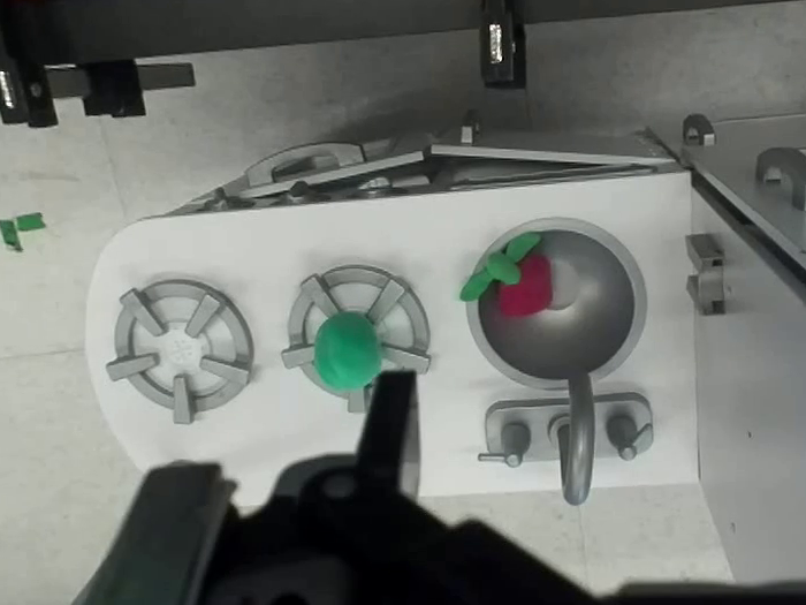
### Before I do anything, I need to know how wide the green ball located at (349, 350) is. Report lengths in centimeters. Digits only.
5.6

### Range to the green ball located at (349, 350) (centimeters)? Digits only.
71.3

